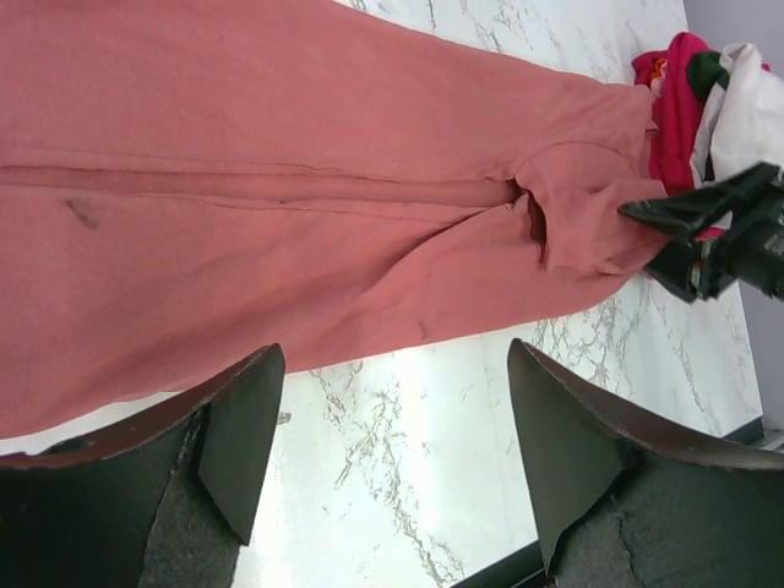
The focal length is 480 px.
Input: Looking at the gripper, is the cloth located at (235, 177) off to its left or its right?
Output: left
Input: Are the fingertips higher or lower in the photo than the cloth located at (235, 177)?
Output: lower
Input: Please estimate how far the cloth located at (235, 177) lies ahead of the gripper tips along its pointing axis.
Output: approx. 15.6 centimeters
